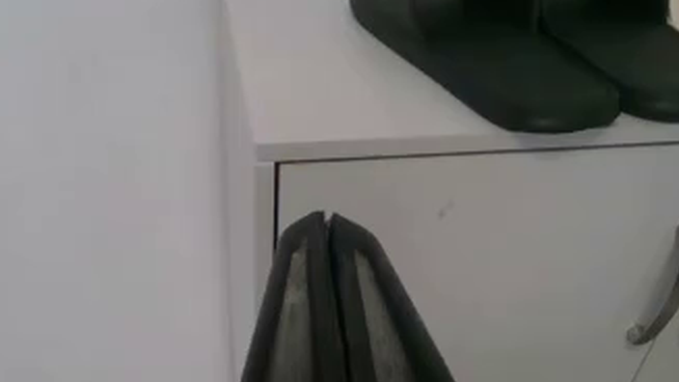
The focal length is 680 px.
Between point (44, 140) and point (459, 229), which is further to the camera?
point (44, 140)

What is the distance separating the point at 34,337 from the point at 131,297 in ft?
0.281

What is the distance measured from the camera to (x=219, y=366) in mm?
561

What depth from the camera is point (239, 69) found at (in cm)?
25.8

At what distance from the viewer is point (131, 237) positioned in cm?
47.0

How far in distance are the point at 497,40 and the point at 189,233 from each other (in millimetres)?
279

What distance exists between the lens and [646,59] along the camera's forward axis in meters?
0.265

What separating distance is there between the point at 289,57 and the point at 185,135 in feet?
0.617

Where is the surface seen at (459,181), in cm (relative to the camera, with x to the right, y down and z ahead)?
(3.9, -0.3, 23.7)

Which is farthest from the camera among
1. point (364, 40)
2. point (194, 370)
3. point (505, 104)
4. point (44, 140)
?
point (194, 370)

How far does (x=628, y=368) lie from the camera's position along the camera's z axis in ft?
1.067

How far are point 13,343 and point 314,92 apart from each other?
38.5cm

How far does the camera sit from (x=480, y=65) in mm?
249

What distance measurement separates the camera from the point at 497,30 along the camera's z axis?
277 millimetres

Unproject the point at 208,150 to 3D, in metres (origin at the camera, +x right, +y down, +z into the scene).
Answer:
(-0.087, -0.026, 0.446)

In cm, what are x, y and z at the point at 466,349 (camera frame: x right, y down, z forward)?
(5.2, 6.7, 28.9)

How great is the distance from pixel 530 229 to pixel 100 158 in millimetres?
288

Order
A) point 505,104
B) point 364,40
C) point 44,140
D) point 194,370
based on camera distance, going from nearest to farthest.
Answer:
point 505,104 → point 364,40 → point 44,140 → point 194,370

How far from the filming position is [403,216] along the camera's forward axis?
0.239m

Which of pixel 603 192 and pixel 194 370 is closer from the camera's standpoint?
pixel 603 192

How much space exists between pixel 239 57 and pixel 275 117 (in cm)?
5.3

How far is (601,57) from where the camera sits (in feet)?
0.863

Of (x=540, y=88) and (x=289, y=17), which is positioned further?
(x=289, y=17)
